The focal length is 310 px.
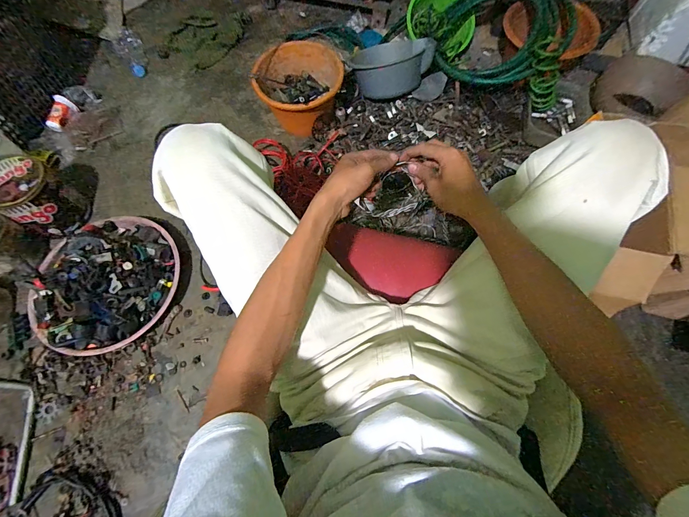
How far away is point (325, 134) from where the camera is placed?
0.94m

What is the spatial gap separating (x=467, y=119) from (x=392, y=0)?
0.55 meters

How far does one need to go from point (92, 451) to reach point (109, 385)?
12.4cm

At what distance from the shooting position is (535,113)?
37.13 inches

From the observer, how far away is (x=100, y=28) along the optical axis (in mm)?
1124

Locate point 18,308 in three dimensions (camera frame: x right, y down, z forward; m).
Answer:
(-0.761, 0.117, 0.735)

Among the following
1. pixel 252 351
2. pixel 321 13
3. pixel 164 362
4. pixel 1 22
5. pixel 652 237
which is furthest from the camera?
pixel 321 13

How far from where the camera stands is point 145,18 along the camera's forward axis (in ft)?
3.73

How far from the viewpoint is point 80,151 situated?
35.79 inches

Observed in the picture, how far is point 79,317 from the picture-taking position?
67.1 cm

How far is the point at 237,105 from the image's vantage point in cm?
101.2

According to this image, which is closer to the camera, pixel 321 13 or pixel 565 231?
pixel 565 231

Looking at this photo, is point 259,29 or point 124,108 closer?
point 124,108

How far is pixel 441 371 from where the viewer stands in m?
0.36

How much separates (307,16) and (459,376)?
4.268 feet

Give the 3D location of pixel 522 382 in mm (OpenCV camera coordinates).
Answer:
(236, 165, 417)

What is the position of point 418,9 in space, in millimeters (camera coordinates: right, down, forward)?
(226, -764, 967)

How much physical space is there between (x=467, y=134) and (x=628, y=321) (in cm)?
61.0

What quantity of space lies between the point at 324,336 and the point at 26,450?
0.72 meters

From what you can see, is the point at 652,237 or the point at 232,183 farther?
the point at 652,237

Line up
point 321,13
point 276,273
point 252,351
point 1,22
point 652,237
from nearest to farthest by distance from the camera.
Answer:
point 252,351 < point 276,273 < point 652,237 < point 1,22 < point 321,13

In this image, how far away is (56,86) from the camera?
96.3 cm

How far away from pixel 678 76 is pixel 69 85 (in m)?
1.79
